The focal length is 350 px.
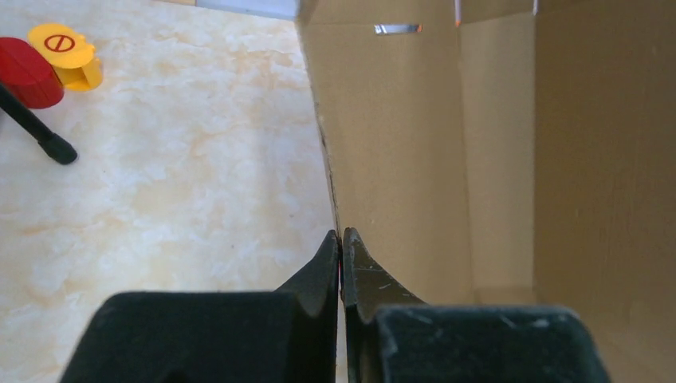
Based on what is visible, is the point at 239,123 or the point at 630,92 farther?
the point at 239,123

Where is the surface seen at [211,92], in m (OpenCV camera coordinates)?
(-0.151, -0.113, 0.391)

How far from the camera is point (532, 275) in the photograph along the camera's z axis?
31.7 cm

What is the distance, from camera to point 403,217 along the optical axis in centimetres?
24.9

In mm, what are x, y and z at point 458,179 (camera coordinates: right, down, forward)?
(96, -10, 286)

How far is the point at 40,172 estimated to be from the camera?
29.7 cm

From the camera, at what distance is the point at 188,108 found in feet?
1.22

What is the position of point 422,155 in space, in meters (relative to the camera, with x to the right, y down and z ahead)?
(0.058, -0.027, 0.253)

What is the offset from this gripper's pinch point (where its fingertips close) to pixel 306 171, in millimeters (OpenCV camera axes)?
(-41, -42, 228)

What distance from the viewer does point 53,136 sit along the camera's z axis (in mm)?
288

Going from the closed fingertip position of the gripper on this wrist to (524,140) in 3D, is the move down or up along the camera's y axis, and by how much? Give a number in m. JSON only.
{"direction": "up", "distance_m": 0.061}

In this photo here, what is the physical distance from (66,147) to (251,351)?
35.8 centimetres

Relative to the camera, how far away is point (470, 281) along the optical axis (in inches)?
12.34

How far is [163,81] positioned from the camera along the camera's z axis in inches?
14.93

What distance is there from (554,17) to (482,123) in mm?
85

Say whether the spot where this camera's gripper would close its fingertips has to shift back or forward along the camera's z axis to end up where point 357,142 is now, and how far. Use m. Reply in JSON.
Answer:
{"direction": "forward", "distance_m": 0.064}

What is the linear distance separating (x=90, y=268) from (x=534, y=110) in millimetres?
377

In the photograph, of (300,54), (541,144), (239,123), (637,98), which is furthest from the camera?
(300,54)

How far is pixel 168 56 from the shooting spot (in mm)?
398

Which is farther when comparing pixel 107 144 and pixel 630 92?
pixel 107 144

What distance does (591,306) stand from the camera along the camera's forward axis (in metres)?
0.29

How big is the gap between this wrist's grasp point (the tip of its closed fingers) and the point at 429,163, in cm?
13.4

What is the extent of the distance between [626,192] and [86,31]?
1.790 ft

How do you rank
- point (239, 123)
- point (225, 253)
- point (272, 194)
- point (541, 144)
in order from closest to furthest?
1. point (541, 144)
2. point (225, 253)
3. point (272, 194)
4. point (239, 123)

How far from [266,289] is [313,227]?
7.6 centimetres

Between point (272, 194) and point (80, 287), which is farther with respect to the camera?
point (272, 194)

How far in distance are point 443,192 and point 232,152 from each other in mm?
219
